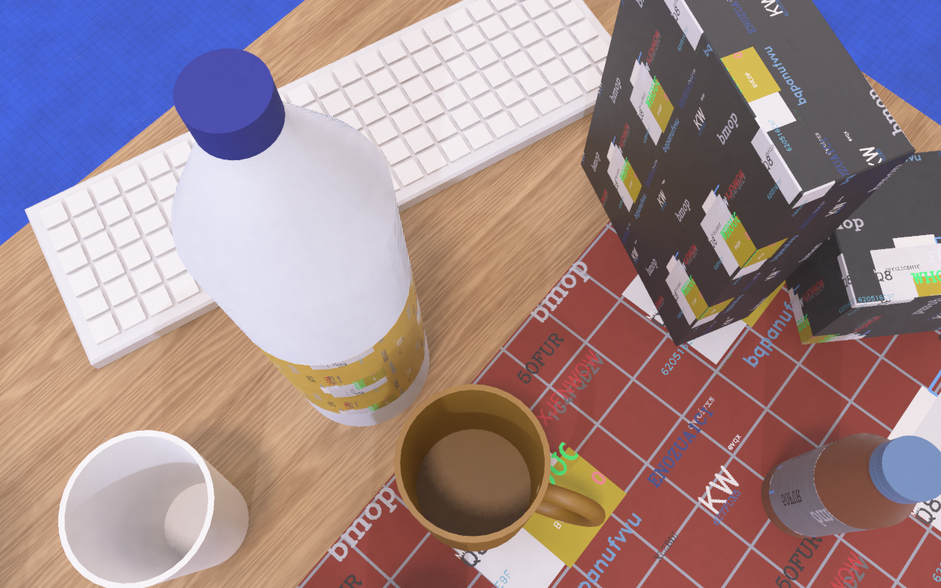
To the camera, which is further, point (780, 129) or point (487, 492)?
point (487, 492)

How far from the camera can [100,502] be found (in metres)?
0.43

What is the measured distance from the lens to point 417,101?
583mm

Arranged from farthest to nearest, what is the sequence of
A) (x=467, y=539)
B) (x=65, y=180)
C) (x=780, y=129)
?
(x=65, y=180) → (x=467, y=539) → (x=780, y=129)

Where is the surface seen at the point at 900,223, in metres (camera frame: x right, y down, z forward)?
(0.254, -0.042, 0.472)

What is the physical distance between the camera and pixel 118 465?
16.83 inches

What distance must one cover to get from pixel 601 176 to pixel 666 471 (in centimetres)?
20.0

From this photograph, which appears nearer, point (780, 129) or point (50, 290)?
point (780, 129)

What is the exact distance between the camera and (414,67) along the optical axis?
590 millimetres

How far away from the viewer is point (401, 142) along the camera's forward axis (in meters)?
0.57

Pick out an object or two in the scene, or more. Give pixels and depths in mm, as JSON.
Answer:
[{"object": "mug", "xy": [481, 470], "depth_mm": 502}, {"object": "bottle", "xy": [298, 239], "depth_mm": 279}]

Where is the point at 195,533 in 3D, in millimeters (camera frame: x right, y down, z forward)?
(-169, 147, 491)

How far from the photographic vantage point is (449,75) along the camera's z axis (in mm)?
588

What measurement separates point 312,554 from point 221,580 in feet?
0.18

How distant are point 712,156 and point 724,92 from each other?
39mm

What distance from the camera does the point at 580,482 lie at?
50.3cm

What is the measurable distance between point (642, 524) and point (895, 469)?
16.8cm

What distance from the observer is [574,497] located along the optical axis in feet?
1.32
